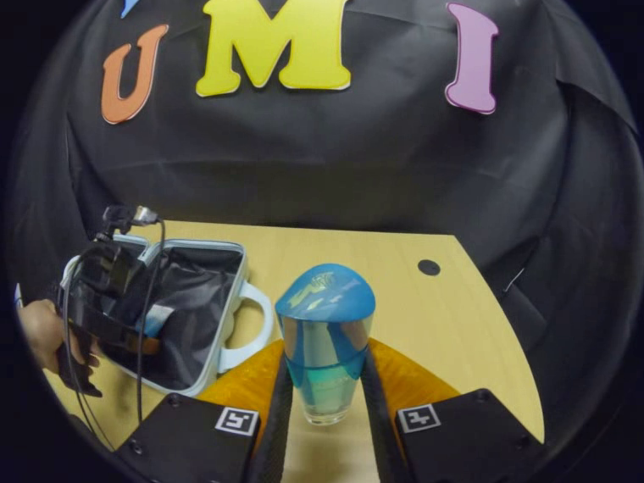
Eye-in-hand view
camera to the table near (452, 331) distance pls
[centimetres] Close to 44.7 centimetres.
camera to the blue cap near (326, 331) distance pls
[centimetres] Close to 9.8 centimetres.
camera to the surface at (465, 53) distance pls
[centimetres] Close to 44.7 centimetres.
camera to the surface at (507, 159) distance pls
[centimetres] Close to 60.8 centimetres.
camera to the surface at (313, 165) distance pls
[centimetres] Close to 65.2 centimetres.
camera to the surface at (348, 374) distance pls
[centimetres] Close to 11.6 centimetres.
